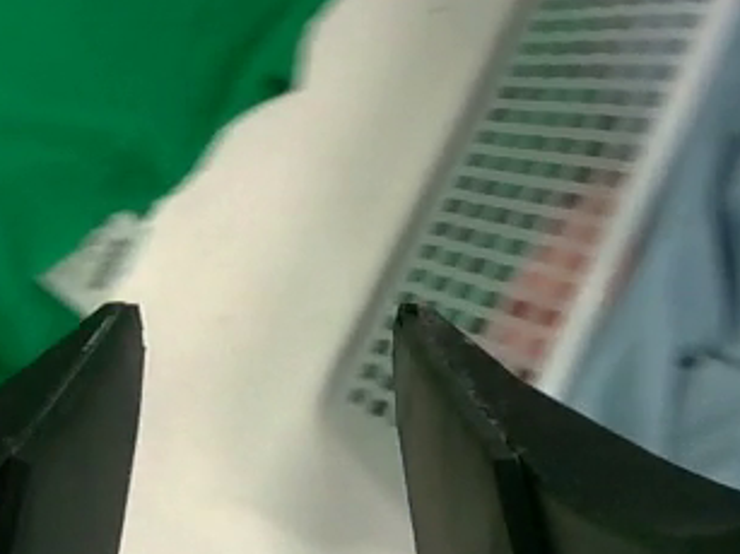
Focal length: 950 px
please estimate depth for pixel (227, 533) 378 mm
how far away is pixel (283, 492) from the camera in this shot 395 mm
Which has the larger depth value, pixel (13, 466) or pixel (480, 299)? pixel (480, 299)
Is the distance from the camera to pixel (314, 393) greater than the distance to pixel (697, 405)? Reply YES or NO. YES
Could you estimate how far pixel (671, 155) is from the camera? 332 mm
Now find how far pixel (480, 299) is from pixel (314, 393). 85 mm
Checking: how far is pixel (13, 466) from pixel (283, 492)? 321 mm
Find the distance between pixel (671, 155) and pixel (227, 533). 217 mm
